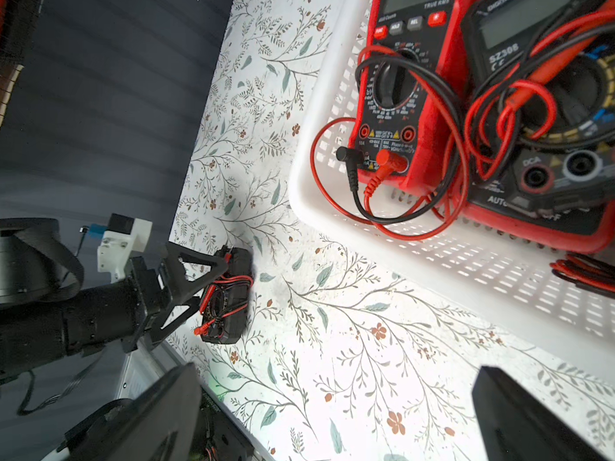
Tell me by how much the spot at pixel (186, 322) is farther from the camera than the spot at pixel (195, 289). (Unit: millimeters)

186 mm

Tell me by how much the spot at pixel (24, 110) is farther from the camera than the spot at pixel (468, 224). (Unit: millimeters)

230 mm

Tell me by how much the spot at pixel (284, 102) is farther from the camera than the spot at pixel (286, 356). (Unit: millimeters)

79 mm

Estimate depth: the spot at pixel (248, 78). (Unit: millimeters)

536 mm

